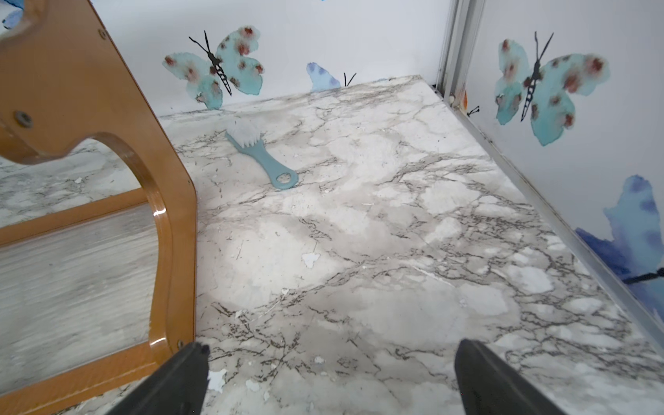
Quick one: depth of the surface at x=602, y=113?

Maybe 25.1 cm.

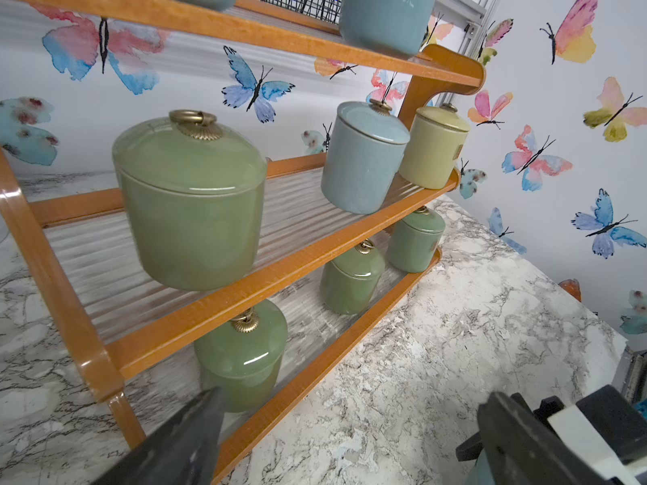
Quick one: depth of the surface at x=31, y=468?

Maybe 22.5 cm.

